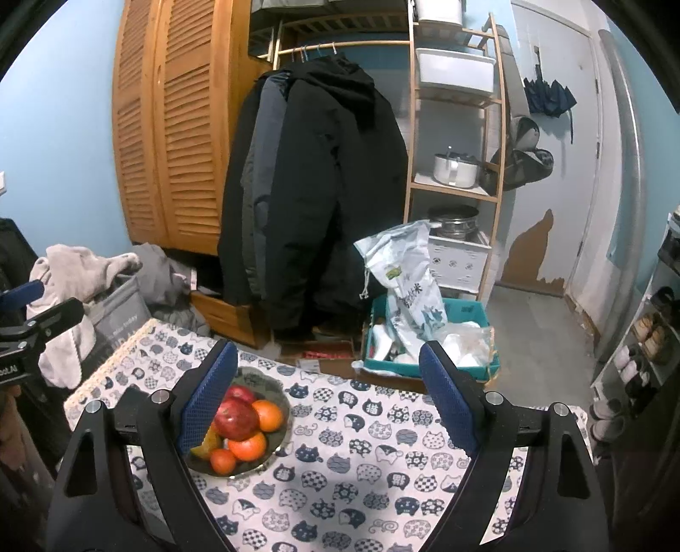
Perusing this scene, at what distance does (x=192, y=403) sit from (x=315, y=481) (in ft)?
1.213

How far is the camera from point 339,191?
2.043ft

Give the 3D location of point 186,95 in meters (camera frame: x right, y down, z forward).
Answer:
(-0.464, -0.585, 0.614)

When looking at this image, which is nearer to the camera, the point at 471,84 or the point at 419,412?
the point at 419,412

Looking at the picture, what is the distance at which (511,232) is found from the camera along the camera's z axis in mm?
1328

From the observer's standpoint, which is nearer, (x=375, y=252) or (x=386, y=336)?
(x=375, y=252)

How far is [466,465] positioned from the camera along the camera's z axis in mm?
324

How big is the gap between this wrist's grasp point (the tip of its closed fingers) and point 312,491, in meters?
0.335

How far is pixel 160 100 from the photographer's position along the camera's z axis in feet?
2.104

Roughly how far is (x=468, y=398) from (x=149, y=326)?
78.1 centimetres

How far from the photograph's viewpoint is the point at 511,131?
1.878 ft

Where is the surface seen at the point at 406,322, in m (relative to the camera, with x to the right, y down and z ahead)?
(0.197, 0.123, 0.641)

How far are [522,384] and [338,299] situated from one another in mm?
899

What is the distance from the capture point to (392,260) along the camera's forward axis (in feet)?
1.941

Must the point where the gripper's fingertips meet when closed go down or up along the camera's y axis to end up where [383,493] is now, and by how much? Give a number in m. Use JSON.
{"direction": "down", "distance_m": 0.310}

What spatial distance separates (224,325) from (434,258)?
854 mm

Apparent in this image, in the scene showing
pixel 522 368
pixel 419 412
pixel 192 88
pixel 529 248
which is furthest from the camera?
pixel 529 248

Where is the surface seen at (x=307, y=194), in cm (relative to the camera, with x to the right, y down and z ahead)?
(-4.9, -18.9, 59.7)

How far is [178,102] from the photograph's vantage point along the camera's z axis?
0.634 meters

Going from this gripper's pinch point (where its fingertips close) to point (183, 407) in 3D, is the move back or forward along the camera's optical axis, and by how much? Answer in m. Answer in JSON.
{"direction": "back", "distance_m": 0.064}

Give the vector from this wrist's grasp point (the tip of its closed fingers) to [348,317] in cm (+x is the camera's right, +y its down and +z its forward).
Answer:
(5.8, 9.1, 63.9)

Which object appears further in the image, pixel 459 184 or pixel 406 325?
pixel 459 184

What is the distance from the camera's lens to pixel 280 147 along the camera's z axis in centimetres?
57.8

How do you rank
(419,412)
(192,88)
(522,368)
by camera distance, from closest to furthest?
(419,412) < (192,88) < (522,368)

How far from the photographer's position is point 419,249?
2.168 ft

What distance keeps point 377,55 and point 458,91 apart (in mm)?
449

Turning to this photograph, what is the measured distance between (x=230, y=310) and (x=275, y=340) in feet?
0.776
